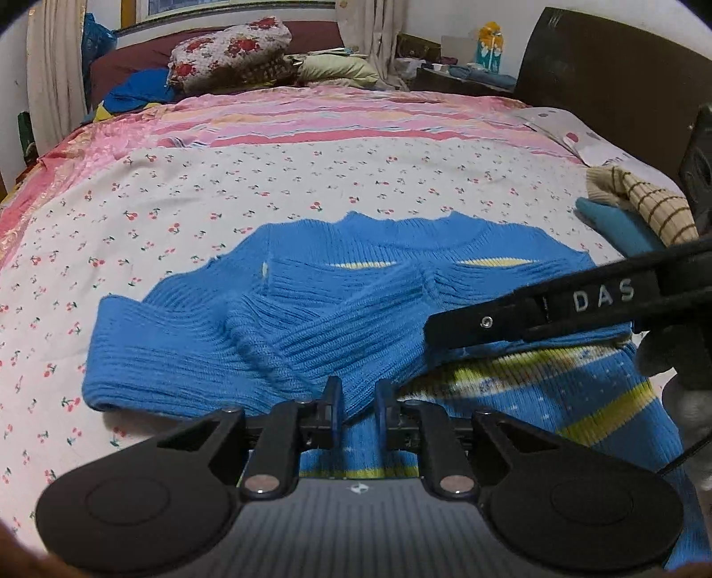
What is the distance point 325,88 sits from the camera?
965mm

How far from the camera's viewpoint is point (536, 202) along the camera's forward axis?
45.0 cm

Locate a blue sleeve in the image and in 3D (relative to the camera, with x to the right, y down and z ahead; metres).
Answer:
[337,337], at (-0.012, 0.016, 0.187)

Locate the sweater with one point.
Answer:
(399, 266)

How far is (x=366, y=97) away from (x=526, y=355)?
2.950 ft

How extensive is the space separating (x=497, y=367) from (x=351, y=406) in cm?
11.0

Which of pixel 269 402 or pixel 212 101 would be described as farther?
pixel 212 101

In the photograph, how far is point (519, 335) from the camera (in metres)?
0.120

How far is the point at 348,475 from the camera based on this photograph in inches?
6.17

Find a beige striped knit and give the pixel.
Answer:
(641,200)

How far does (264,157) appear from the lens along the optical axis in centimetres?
44.7

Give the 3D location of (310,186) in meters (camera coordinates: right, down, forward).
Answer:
(-0.061, -0.153, 0.391)

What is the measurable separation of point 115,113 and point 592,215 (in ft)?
6.297

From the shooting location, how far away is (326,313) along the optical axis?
0.197 meters

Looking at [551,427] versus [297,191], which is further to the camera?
[297,191]

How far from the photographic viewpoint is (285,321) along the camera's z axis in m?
0.196

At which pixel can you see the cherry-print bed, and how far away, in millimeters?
(267, 178), 397 millimeters

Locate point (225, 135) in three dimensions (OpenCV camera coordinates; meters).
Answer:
(-0.251, -0.327, 0.527)

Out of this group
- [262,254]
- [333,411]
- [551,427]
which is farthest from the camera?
[262,254]

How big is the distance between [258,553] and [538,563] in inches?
1.86

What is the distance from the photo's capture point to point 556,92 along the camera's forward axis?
41.40 inches
